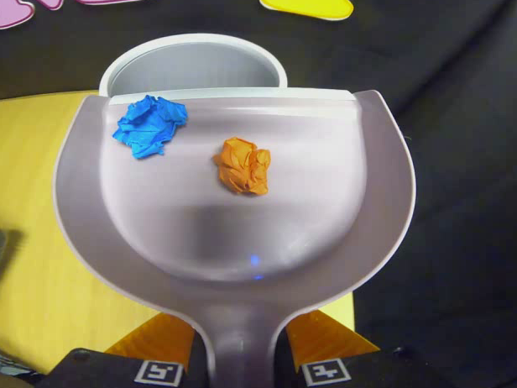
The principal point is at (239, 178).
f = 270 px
Input: If the camera's axes are x forward, y left, z up, what are the coordinates of the dustpan relative to the camera, in cm?
Output: (15.9, 0.1, -4.2)
